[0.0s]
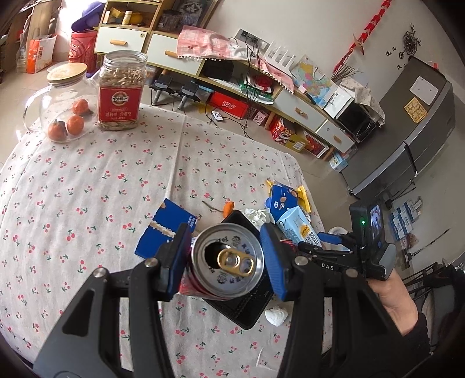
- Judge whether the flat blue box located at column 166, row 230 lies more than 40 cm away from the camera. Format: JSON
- {"result": false}
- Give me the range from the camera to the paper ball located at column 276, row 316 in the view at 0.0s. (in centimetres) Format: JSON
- {"result_cm": 21.2}
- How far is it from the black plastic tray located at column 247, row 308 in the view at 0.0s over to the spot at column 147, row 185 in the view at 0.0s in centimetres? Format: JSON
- {"result_cm": 23.4}
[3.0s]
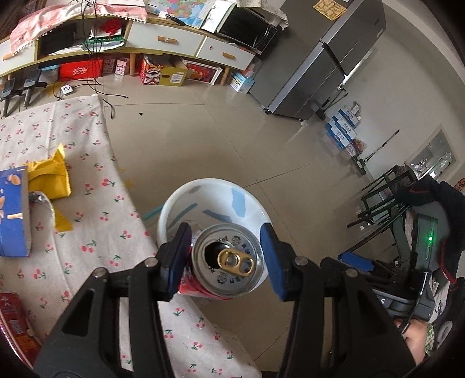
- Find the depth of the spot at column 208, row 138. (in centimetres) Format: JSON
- {"result_cm": 86.1}
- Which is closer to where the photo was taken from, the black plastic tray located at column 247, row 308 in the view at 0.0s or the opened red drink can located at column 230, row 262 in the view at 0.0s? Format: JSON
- {"result": "opened red drink can"}
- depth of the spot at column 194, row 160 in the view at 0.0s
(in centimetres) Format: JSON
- {"result_cm": 35.7}
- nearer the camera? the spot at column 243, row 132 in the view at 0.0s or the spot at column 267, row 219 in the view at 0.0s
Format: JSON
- {"result": "spot at column 267, row 219 in the view at 0.0s"}
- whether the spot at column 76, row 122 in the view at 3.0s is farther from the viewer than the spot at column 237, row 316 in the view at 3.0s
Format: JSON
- {"result": false}
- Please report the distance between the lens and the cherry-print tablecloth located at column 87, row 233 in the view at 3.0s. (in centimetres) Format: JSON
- {"result_cm": 15.0}
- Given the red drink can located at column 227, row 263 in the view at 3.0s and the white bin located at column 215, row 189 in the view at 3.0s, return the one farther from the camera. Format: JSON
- {"result": "white bin"}
